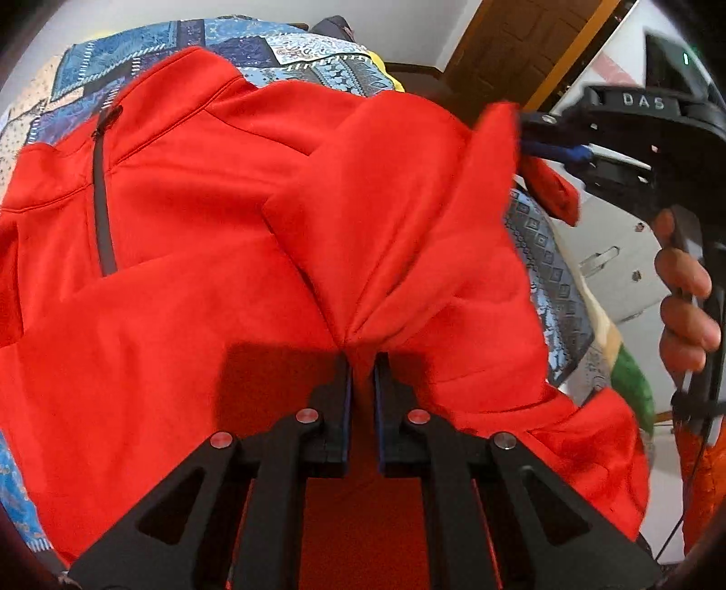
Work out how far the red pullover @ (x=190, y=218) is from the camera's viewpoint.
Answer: 126 millimeters
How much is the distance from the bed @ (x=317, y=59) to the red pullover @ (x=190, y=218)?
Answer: 276 millimeters
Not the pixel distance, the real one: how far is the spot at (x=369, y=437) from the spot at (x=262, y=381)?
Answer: 52 millimeters
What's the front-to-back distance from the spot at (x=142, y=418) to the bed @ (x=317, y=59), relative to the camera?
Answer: 158 millimeters
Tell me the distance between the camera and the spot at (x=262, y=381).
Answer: 111 millimeters
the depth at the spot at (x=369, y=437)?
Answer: 105 millimeters
